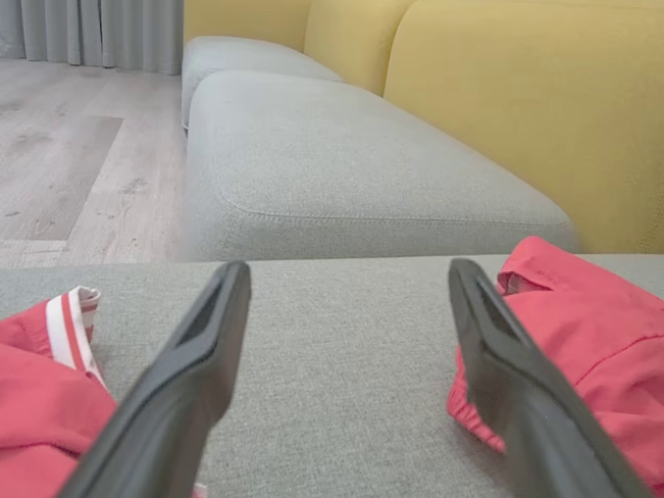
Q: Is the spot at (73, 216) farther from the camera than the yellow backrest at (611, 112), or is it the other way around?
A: The spot at (73, 216) is the more distant one.
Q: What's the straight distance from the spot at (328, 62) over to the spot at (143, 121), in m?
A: Straight line: 0.83 metres.
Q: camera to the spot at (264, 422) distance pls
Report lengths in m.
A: I'd say 0.24 metres.
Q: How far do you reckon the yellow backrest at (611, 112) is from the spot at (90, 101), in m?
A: ~2.29 metres
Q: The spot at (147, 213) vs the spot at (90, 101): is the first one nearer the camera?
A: Yep.
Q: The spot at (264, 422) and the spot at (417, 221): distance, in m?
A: Straight line: 0.45 metres.
